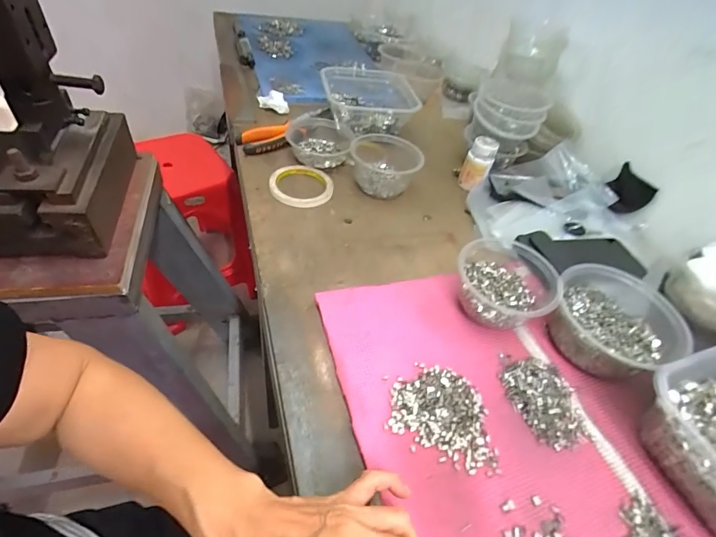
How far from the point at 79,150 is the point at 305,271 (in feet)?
1.087

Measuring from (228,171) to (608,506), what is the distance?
1.004m

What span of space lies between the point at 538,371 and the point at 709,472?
14.9 centimetres

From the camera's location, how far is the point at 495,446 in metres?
0.349

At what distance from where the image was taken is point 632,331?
0.436 meters

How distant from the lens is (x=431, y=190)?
0.641m

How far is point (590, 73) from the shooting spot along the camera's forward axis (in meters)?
0.677

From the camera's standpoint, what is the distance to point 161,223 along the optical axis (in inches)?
28.93

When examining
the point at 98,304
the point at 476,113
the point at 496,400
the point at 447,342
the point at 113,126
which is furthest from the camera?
the point at 476,113

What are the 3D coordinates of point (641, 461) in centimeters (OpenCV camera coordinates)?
(27.7, 18.8, 36.6)

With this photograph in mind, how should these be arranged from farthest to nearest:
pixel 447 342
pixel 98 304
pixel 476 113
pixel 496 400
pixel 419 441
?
pixel 476 113
pixel 98 304
pixel 447 342
pixel 496 400
pixel 419 441

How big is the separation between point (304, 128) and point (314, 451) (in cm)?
52.5

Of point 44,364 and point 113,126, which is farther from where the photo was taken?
point 113,126

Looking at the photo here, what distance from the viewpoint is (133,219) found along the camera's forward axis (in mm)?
539

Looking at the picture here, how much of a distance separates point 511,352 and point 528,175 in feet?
1.244

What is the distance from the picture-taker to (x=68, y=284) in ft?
1.455

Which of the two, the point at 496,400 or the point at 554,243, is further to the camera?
the point at 554,243

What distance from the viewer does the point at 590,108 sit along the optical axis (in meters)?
0.707

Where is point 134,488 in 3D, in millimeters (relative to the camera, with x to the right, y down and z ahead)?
(-169, 166, 283)

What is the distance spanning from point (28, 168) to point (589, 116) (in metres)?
0.886

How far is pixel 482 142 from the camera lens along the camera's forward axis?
2.004 ft

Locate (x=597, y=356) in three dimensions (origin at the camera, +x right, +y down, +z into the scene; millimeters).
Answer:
(250, 92, 391)

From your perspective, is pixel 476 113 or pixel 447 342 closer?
pixel 447 342
